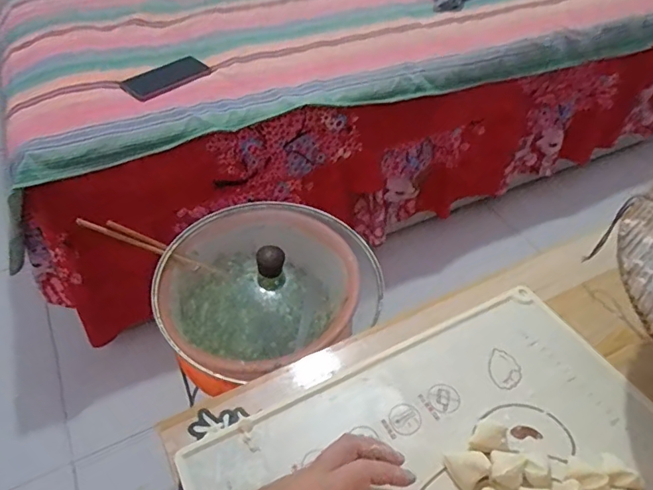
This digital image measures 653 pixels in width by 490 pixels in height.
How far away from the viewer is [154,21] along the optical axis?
110.1 centimetres

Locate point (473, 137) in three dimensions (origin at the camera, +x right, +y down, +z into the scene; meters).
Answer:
(0.357, -0.260, 1.210)

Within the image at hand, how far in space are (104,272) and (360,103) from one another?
0.629 metres

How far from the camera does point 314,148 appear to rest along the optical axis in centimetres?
102.0

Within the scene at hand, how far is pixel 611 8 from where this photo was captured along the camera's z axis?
1225 millimetres

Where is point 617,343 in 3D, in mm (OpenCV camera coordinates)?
(296, 100, 504)

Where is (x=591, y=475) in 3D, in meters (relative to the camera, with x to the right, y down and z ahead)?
(0.208, 0.182, 0.388)

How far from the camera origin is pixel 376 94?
1007 millimetres

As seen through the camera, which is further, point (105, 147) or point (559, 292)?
point (105, 147)

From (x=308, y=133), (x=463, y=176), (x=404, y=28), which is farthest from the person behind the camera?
(x=463, y=176)

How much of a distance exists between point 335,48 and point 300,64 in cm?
11.7

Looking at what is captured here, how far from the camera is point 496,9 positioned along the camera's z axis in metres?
1.215

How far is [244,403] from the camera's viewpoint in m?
0.453

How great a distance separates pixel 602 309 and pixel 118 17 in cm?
109.7

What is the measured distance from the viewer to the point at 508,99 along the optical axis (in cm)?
118.5

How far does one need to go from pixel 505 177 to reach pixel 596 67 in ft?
1.108

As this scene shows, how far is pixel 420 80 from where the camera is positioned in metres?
1.041

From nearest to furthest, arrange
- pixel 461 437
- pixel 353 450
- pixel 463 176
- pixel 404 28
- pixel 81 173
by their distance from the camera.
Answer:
pixel 353 450
pixel 461 437
pixel 81 173
pixel 404 28
pixel 463 176

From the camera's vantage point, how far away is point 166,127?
862 mm

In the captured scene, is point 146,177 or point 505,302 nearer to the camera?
point 505,302

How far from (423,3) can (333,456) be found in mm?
1199

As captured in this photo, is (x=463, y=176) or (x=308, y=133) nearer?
(x=308, y=133)

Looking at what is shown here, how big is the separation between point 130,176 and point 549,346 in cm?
72.0
